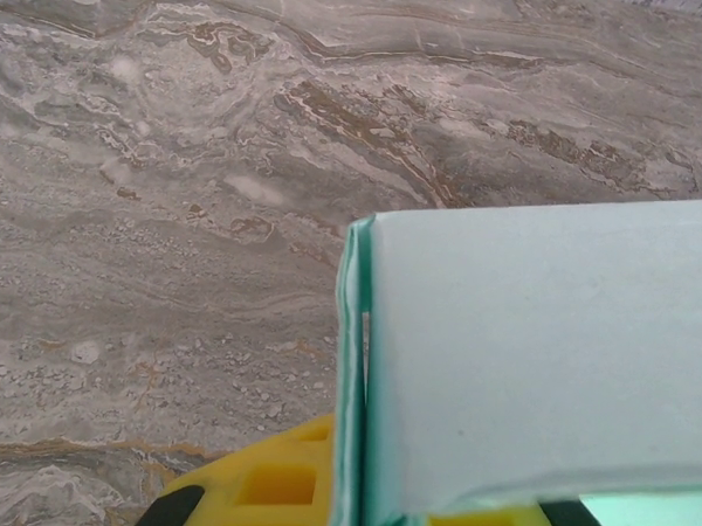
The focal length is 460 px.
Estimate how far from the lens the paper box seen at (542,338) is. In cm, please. 6.4 centimetres
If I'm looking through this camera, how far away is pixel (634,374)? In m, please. 0.060 metres
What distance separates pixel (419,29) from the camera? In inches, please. 14.4 inches
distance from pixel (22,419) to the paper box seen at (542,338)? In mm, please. 196 millimetres
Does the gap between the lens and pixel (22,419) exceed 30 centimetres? no
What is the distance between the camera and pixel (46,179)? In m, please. 0.226 metres
